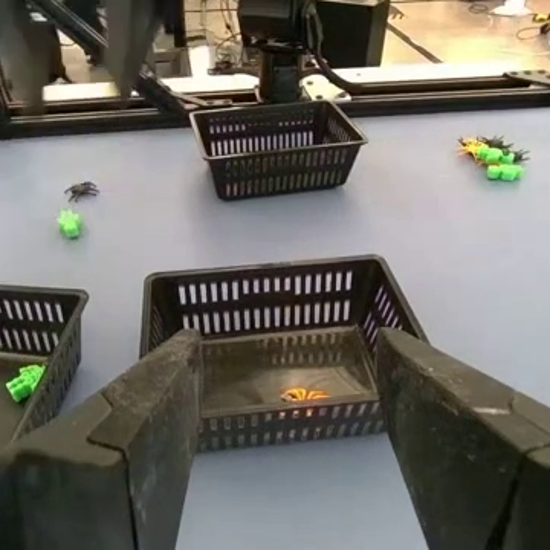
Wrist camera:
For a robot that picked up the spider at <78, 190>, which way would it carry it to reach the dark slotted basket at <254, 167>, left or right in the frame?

right

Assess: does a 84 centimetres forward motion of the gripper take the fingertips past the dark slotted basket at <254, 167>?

yes

